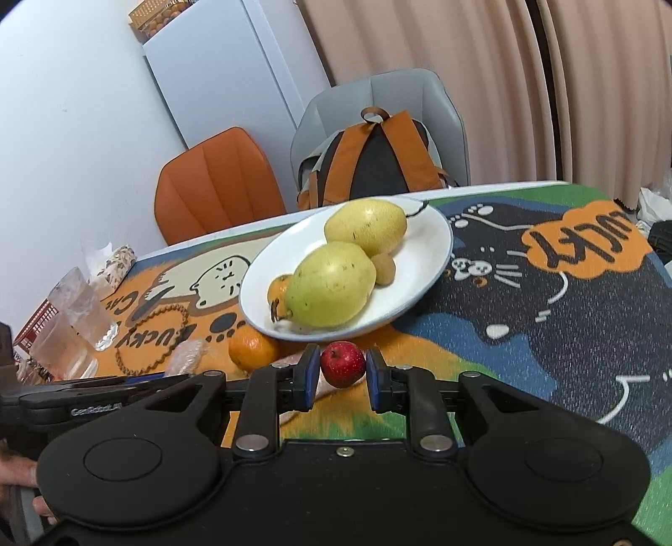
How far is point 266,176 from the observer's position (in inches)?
38.25

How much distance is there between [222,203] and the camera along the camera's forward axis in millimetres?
1061

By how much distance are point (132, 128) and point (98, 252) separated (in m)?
0.59

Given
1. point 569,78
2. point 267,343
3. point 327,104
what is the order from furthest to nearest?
point 569,78 > point 327,104 > point 267,343

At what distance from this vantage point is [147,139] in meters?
0.93

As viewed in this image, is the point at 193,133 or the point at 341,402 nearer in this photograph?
the point at 341,402

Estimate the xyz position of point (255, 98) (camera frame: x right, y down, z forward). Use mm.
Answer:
(-309, -615, 923)

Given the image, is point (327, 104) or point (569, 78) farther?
point (569, 78)

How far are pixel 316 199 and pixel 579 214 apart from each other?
0.54 metres

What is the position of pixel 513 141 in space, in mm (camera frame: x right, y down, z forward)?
(780, -627, 1204)

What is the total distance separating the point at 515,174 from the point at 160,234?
156.8cm

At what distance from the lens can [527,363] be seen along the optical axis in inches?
7.10

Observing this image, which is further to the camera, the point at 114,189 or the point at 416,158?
the point at 114,189

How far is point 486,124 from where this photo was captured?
1187 millimetres

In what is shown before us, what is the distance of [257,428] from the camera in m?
0.06

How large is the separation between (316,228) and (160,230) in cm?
91.7

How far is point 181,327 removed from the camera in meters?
0.35

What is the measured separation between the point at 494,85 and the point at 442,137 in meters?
0.82

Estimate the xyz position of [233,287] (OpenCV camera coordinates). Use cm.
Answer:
(-14.3, 1.4, 38.3)

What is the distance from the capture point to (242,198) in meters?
1.04

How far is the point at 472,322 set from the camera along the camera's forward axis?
0.23 m

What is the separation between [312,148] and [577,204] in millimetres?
664

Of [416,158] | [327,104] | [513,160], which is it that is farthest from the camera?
[513,160]
